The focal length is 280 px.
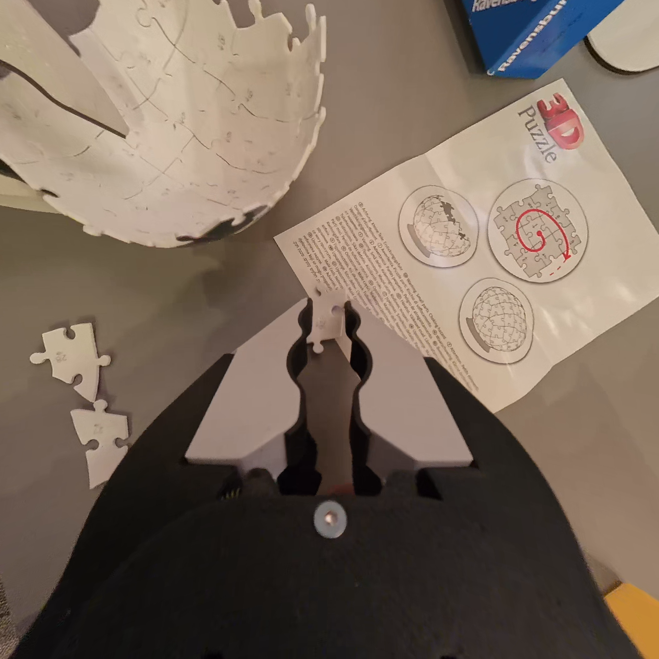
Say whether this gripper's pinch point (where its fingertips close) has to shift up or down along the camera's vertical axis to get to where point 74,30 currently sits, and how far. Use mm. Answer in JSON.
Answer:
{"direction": "up", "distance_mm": 152}

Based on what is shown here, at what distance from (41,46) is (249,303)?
0.12 metres

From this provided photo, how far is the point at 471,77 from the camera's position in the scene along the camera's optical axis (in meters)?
0.17

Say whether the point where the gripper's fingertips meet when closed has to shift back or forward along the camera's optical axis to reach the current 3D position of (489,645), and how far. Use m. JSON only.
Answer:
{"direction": "back", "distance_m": 0.115}

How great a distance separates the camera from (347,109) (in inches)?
6.47

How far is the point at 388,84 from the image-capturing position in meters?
0.17

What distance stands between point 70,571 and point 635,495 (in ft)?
0.85

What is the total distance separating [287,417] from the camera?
0.239 feet

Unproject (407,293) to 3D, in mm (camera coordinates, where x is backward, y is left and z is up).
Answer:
(-161, -45, 21)

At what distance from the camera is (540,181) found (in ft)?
0.56

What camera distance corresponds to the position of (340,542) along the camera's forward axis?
4.7 cm

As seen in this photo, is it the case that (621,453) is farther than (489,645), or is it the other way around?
(621,453)

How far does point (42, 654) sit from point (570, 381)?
0.22 meters

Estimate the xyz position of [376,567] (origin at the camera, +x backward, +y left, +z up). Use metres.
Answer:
(-0.044, -0.007, -0.038)

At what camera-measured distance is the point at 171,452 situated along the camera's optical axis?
6.4 centimetres

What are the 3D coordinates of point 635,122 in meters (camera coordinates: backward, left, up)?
(-0.177, -0.196, 0.132)

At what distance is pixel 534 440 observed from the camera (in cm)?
16.2

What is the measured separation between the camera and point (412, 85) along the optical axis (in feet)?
0.55

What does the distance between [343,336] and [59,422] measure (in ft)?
0.51

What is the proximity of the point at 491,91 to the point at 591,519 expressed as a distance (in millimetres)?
263

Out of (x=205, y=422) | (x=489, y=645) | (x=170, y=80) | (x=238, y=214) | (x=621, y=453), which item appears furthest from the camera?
(x=621, y=453)

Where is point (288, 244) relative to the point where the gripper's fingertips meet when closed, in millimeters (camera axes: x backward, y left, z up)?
(-5, 24, 34)

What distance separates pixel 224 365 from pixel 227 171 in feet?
0.35

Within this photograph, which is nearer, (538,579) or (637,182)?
(538,579)

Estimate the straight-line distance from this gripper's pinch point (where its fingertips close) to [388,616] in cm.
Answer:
12.6

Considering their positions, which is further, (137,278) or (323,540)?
(137,278)

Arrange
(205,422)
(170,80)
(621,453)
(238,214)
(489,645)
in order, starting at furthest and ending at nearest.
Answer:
(621,453) > (170,80) > (238,214) > (205,422) > (489,645)
